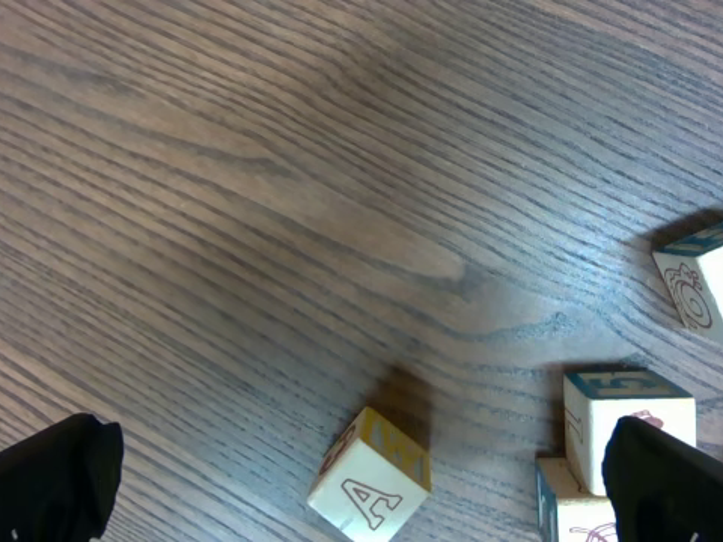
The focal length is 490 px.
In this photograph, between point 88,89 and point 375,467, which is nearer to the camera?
point 375,467

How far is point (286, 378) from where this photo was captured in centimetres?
19.3

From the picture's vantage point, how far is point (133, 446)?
0.667 ft

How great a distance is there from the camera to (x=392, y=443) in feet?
0.565

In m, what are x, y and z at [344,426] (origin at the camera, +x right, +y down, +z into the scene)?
(-0.007, 0.061, 0.192)

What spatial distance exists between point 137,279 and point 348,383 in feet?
0.315

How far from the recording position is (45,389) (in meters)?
0.206

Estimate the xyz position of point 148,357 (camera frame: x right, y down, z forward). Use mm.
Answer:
(-89, 36, 199)

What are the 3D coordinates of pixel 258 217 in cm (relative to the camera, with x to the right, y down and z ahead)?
(-4.0, -2.1, 18.9)

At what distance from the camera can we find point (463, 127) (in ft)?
0.582

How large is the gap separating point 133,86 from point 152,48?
0.055 feet

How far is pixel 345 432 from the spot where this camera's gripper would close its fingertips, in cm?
9.0

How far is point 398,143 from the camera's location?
0.181 m

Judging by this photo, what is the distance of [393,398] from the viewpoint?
0.188 m

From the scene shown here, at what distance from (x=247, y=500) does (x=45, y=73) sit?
0.195m

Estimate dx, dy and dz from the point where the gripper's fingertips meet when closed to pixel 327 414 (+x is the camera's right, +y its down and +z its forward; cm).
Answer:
(-0.9, 2.3, 9.7)

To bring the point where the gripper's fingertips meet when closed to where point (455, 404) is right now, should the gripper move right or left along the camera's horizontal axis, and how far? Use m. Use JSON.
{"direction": "right", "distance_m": 0.040}

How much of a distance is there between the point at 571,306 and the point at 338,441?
0.328 ft

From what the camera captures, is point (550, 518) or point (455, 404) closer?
point (550, 518)

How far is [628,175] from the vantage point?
172 mm

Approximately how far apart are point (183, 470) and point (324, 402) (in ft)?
0.226

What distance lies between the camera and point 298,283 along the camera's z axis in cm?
18.9

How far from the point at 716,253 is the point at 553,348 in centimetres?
5.9

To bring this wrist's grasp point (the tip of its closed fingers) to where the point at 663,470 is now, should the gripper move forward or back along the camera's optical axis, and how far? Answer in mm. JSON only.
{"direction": "back", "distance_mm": 17}

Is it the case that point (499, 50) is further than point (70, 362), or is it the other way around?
point (70, 362)
